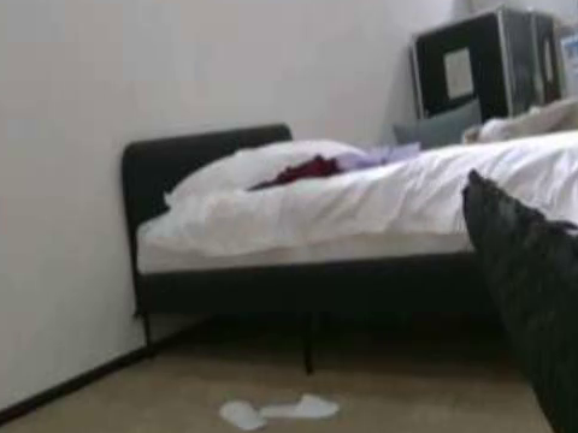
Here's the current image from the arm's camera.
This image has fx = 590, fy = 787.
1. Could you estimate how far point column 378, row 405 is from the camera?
Point column 378, row 405 sits about 189.4 centimetres away.
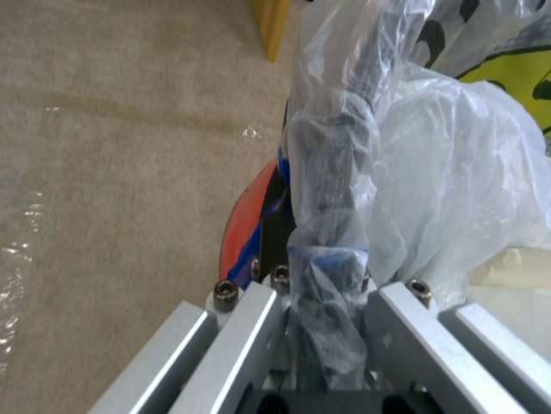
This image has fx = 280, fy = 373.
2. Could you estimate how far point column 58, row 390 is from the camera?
Point column 58, row 390 sits about 38.2 centimetres away.
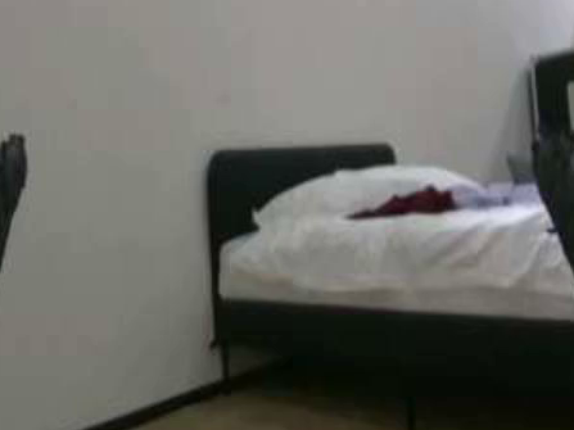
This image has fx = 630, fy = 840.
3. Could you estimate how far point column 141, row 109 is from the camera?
Point column 141, row 109 sits about 252.2 centimetres away.
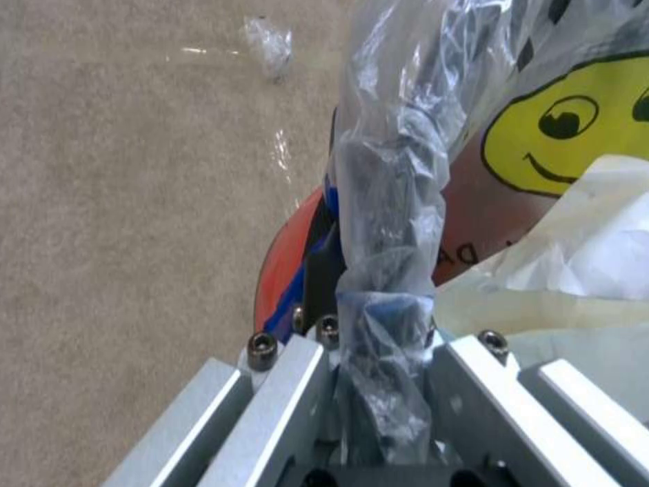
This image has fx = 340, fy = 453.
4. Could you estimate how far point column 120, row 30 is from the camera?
Point column 120, row 30 sits about 55.5 centimetres away.
